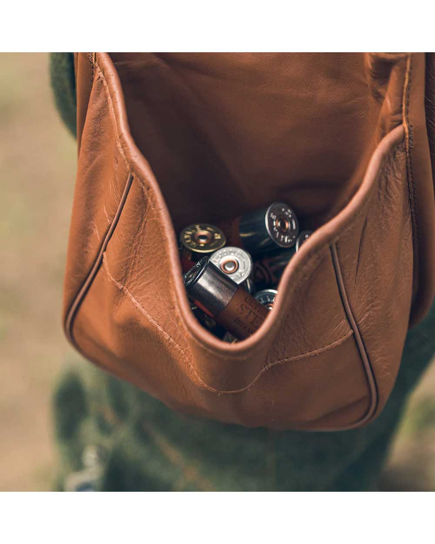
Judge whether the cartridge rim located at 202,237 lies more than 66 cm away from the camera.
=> no
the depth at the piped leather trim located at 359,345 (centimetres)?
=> 37.6 cm
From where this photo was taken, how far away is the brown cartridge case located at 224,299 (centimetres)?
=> 37.7 cm
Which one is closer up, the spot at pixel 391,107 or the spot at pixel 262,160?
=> the spot at pixel 391,107
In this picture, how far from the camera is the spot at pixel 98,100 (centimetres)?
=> 38.9 cm
